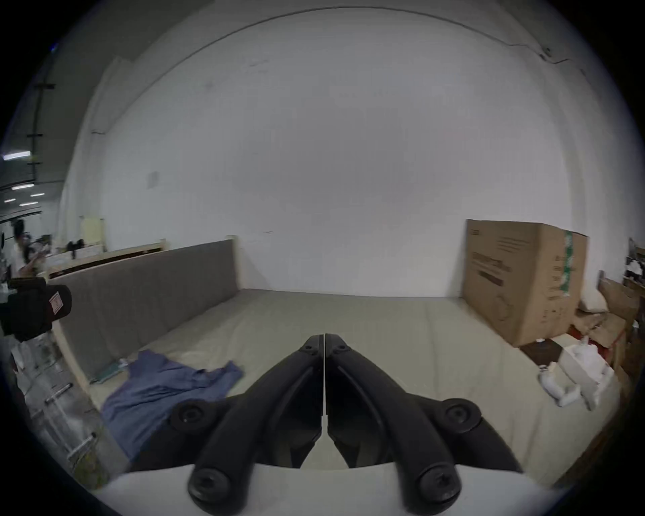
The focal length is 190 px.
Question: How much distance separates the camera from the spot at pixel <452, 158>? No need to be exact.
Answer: 88 centimeters.

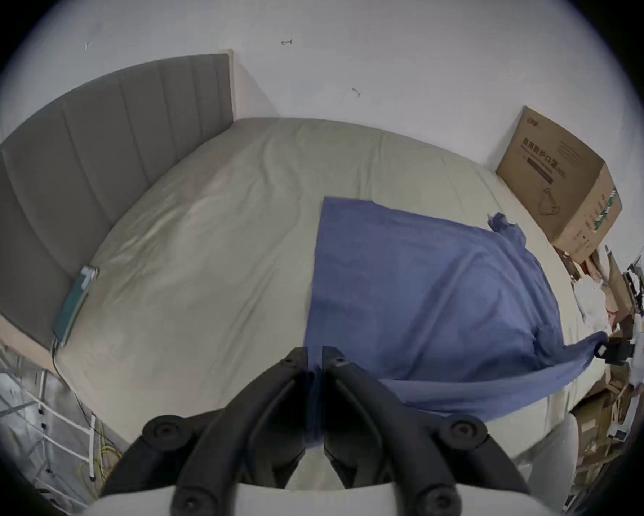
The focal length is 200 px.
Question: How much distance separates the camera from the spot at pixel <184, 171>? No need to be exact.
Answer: 46 centimeters.

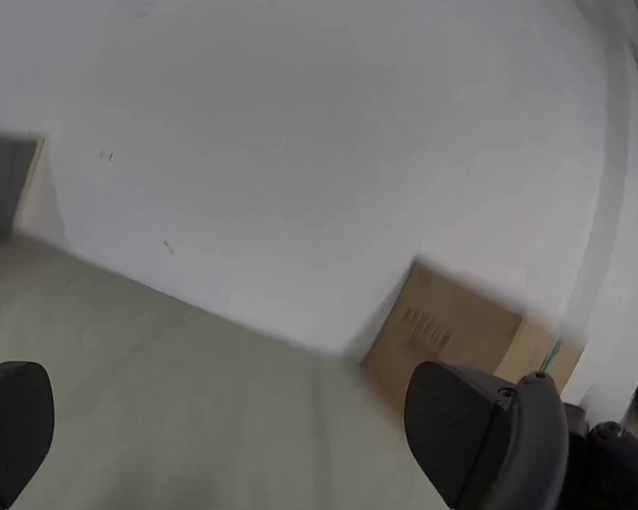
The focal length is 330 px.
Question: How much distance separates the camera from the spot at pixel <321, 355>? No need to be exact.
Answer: 130 centimeters.

